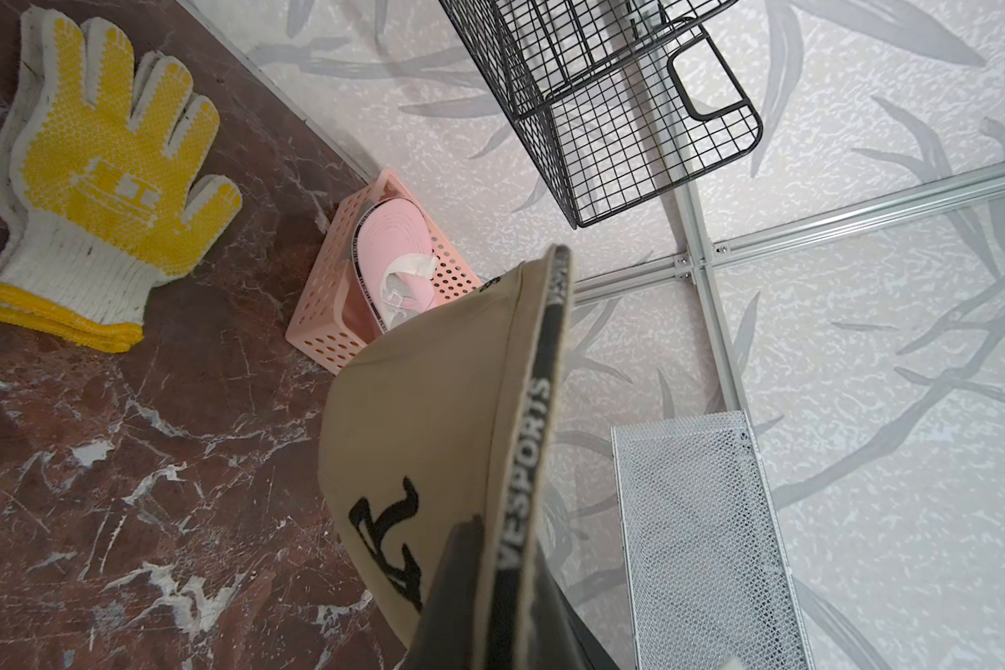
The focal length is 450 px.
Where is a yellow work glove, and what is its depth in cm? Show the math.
Position in the image: (119, 231)
Edges: (87, 343), (153, 53)
Apparent size = sqrt((153 - 87)**2 + (343 - 53)**2) = 297 px
Actual size ~ 23.1 cm
Depth = focal length * actual size / apparent size = 450 * 23.1 / 297 = 35.0 cm
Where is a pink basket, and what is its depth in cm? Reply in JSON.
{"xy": [332, 329], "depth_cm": 40.7}
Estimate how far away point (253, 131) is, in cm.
46.1
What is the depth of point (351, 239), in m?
0.446
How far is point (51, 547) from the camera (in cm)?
26.5
